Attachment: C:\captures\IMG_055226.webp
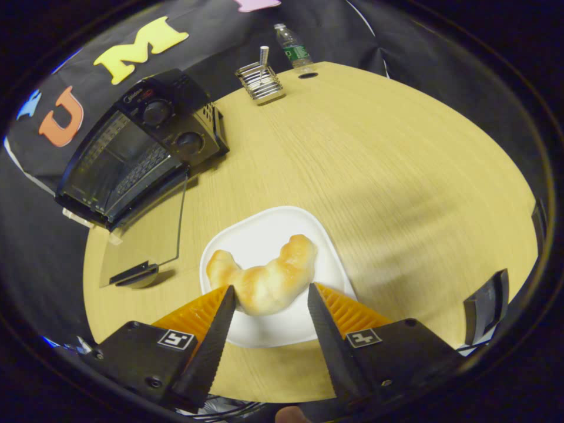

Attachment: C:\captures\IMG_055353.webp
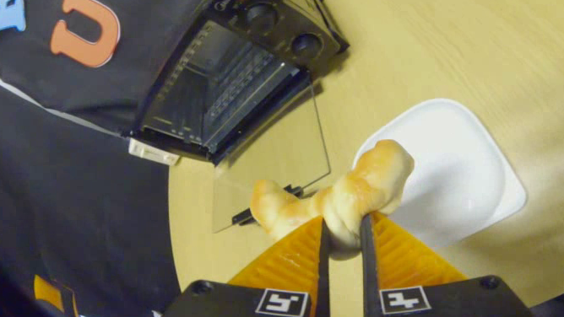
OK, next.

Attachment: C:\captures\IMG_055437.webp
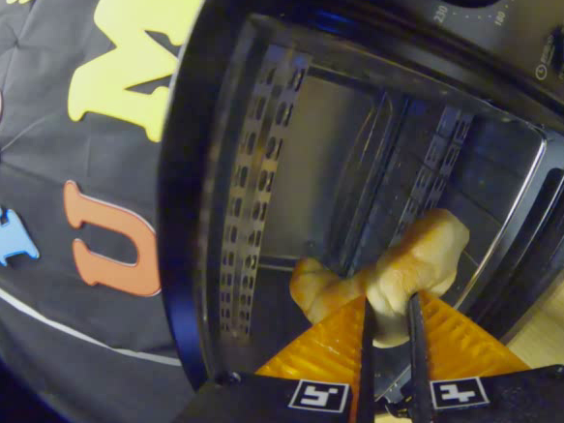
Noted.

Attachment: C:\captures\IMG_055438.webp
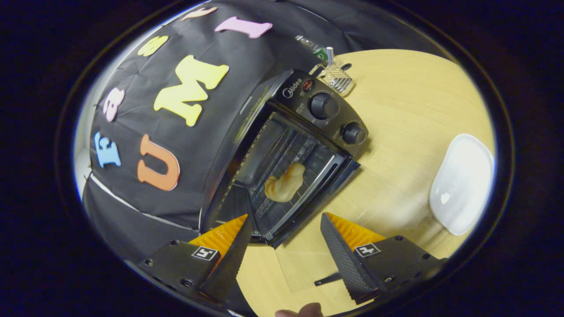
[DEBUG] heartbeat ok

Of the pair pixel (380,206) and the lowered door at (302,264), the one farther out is the lowered door at (302,264).
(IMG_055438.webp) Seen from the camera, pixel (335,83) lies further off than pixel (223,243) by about 23.3 centimetres.
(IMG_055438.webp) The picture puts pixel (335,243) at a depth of 9.2 centimetres.
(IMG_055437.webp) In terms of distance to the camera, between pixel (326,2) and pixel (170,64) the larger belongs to pixel (170,64).
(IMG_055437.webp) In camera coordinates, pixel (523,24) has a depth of 6.2 centimetres.
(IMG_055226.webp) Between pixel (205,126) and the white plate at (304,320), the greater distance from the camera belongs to pixel (205,126).
